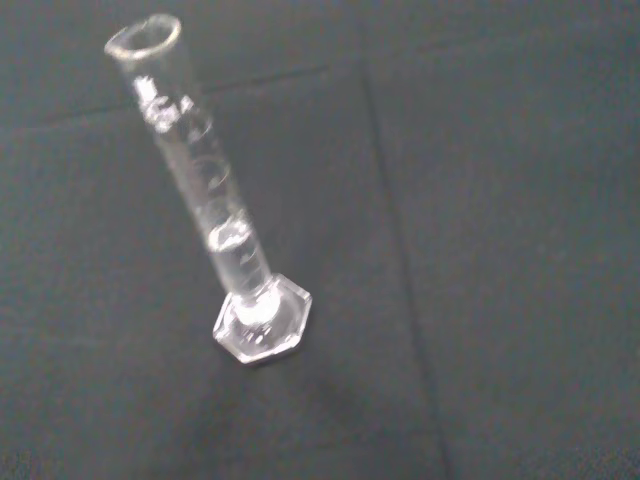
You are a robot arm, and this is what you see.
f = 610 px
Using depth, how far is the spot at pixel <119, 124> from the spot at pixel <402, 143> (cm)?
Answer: 26.0
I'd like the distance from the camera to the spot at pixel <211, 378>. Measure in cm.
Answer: 36.9
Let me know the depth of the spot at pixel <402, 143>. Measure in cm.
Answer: 47.5
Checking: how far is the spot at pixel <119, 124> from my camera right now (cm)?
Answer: 55.6
